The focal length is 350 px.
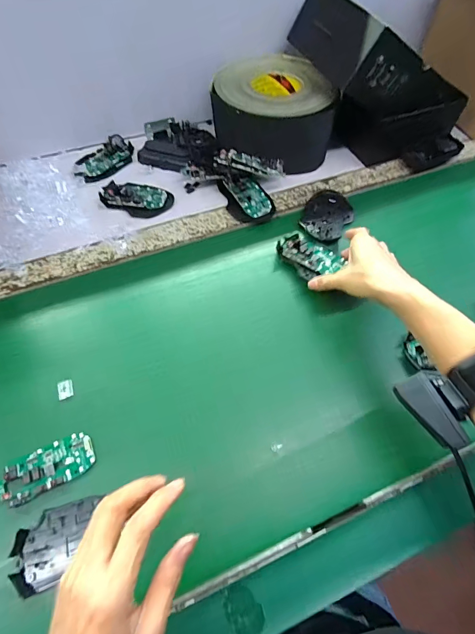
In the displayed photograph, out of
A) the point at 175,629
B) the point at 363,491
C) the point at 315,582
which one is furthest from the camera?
the point at 363,491

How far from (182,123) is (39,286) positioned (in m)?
0.40

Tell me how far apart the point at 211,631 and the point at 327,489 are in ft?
0.61

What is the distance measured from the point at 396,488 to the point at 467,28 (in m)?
0.77

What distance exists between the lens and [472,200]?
84.4 cm

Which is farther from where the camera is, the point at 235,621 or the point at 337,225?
the point at 337,225

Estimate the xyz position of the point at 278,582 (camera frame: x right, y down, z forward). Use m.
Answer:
(0.038, 0.247, 0.331)

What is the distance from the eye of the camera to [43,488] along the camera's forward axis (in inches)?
14.04

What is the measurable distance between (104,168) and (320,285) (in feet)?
1.39

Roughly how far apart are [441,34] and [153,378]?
81.8 centimetres

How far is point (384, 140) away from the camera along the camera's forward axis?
0.61 meters

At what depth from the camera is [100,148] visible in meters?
0.62

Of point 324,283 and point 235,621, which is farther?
point 324,283

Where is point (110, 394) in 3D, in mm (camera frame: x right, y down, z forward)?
(-152, 93, 425)

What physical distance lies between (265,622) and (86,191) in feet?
1.97

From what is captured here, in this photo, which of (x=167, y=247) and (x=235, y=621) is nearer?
(x=235, y=621)

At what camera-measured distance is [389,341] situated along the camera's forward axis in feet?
1.53

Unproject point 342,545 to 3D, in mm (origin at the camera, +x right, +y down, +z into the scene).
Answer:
(103, 226, 351)

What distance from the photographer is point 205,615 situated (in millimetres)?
310

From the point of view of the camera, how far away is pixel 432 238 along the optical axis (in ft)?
3.03

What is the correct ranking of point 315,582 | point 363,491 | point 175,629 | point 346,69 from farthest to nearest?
point 346,69
point 363,491
point 315,582
point 175,629

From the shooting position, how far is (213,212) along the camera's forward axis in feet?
1.83

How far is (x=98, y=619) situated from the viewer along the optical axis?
0.686 ft
